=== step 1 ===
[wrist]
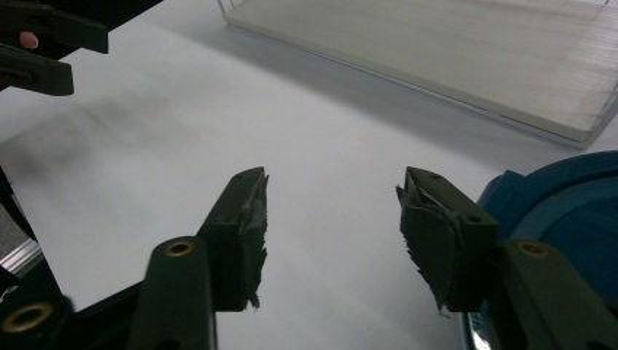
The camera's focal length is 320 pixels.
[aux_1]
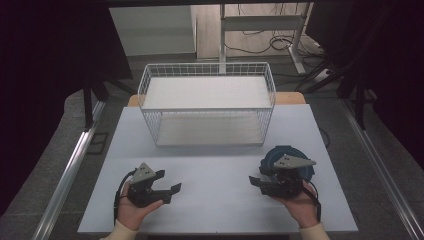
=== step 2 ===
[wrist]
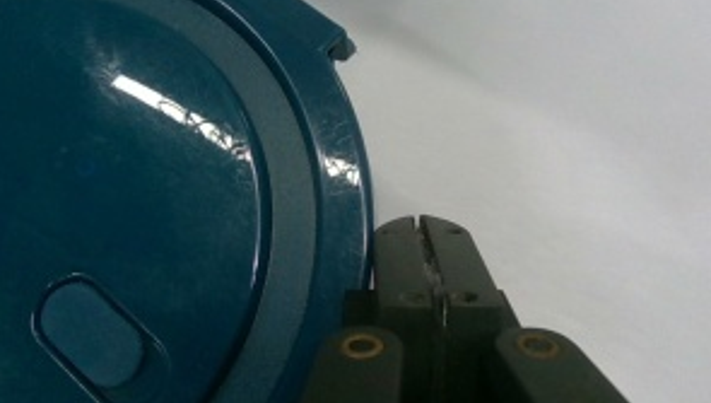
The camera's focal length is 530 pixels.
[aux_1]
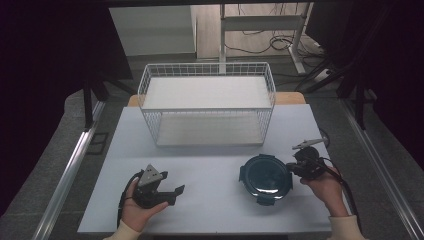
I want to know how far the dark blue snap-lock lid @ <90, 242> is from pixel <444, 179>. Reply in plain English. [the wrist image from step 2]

Approximately 10.6 centimetres.

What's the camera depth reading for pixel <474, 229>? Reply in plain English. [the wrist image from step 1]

Its depth is about 7.1 centimetres.

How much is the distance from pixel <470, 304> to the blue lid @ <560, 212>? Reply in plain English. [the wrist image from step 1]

Estimated: 7.6 centimetres.

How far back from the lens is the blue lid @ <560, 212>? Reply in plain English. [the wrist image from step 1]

Its depth is about 12.1 centimetres.

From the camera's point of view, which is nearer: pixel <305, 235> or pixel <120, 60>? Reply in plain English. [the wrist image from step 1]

It's pixel <305, 235>.

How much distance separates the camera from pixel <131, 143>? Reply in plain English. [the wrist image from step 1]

Somewhere near 30.6 centimetres.

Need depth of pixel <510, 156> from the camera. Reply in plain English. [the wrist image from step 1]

Its depth is about 21.7 centimetres.

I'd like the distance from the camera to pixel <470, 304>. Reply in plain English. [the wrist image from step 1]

Its depth is about 7.5 centimetres.

